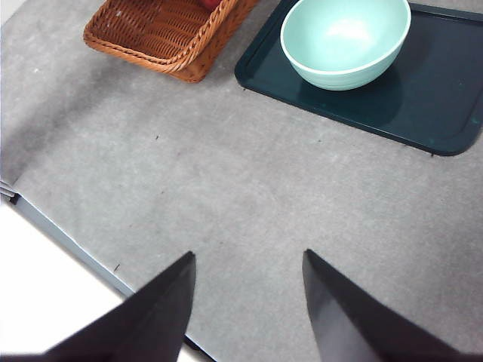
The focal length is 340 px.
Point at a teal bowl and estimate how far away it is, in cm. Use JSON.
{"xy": [341, 43], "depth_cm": 38.3}
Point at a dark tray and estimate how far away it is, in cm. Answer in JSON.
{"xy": [423, 105], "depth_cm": 32.8}
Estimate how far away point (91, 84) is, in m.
0.498
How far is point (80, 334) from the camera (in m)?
0.073
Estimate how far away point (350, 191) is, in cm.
31.8
